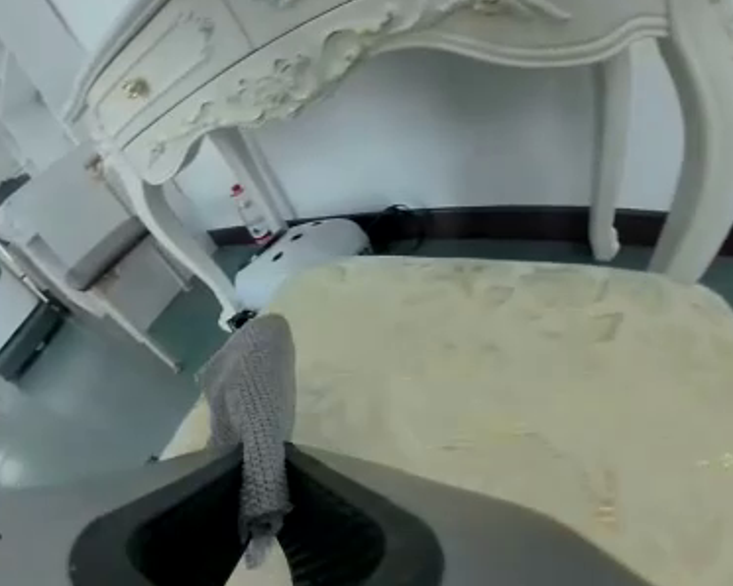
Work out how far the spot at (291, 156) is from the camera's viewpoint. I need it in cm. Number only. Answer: 84.6
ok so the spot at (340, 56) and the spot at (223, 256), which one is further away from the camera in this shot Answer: spot at (223, 256)
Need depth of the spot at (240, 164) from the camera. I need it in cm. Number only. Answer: 78.6
